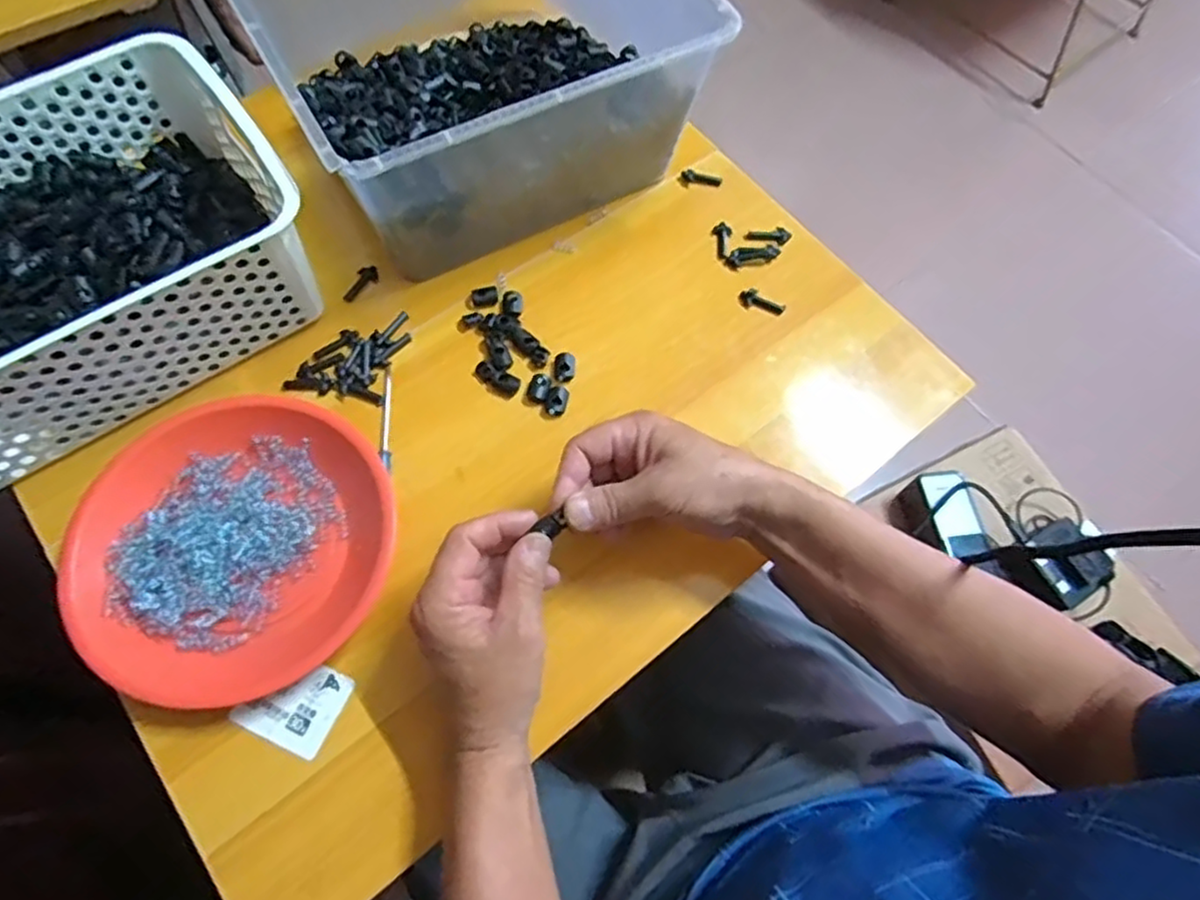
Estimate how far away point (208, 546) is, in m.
0.418
